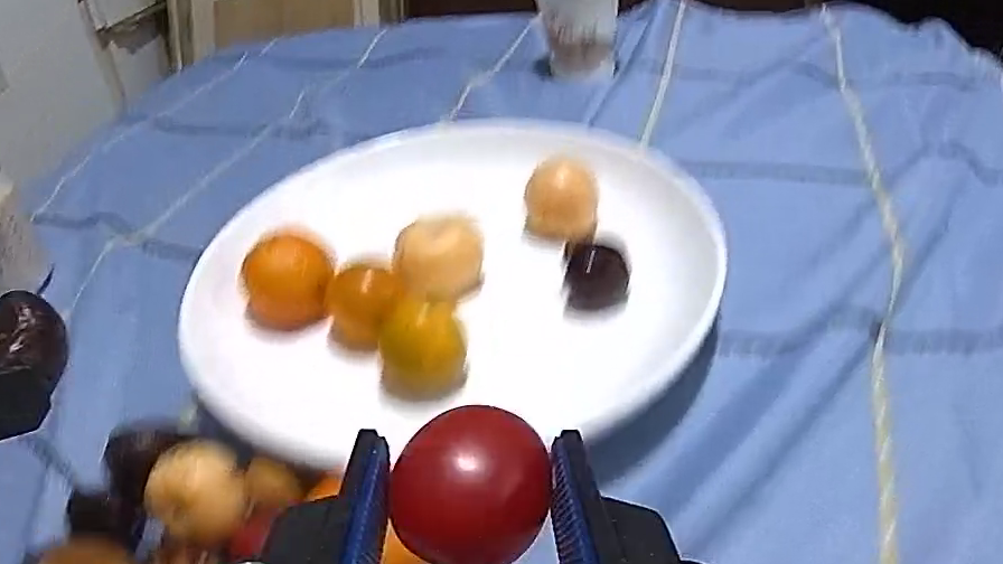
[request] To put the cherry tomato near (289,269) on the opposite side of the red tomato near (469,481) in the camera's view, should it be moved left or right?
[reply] right
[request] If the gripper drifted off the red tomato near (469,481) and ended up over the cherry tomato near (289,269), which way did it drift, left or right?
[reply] left
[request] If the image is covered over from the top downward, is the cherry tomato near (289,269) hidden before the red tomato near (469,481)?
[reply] yes
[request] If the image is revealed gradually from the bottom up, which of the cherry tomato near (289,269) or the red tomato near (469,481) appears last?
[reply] the cherry tomato
